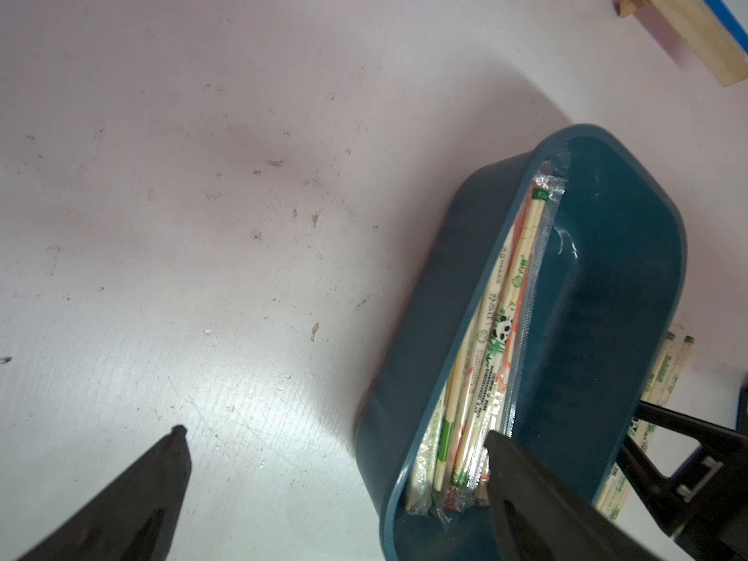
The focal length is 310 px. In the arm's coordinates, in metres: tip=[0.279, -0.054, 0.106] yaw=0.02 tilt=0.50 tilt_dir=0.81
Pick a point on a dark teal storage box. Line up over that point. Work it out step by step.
Dark teal storage box: at (610, 281)
Spot straight below the gripper: (274, 349)
Error right in the image ≈ 0.248 m
Error up in the image ≈ 0.028 m
Image right, in the arm's axes = (cos(yaw), sin(yaw)) = (cos(0.02), sin(0.02)) = (1.000, 0.020)
Image up, in the arm's axes = (-sin(yaw), cos(yaw)) = (-0.020, 1.000)
Move = error right × image right + error up × image up = 0.248 × (1.000, 0.020) + 0.028 × (-0.020, 1.000) = (0.247, 0.033) m
Goal = tip + move = (0.279, -0.054) + (0.247, 0.033) = (0.526, -0.021) m
Distance to move = √(0.247² + 0.033²) = 0.249 m
Lined up before the move (within 0.02 m)? 0.249 ≥ 0.02, so no
